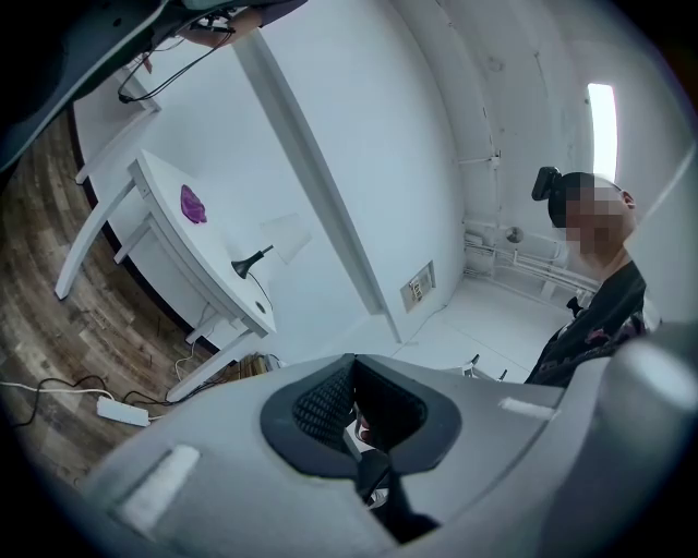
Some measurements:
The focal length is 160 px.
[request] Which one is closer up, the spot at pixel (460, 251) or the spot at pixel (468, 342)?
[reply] the spot at pixel (468, 342)
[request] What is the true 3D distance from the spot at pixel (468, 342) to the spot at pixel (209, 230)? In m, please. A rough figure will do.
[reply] 2.6 m
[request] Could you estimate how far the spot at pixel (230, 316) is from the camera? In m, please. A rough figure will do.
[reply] 0.5 m
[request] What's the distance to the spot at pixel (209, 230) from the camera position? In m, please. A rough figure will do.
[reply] 0.6 m
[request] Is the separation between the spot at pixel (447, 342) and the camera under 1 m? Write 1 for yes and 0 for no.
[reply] 0
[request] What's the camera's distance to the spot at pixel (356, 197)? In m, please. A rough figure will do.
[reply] 1.1 m
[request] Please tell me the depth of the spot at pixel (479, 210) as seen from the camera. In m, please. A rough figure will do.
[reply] 1.7 m
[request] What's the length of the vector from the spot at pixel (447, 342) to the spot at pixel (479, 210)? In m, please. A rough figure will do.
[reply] 1.7 m
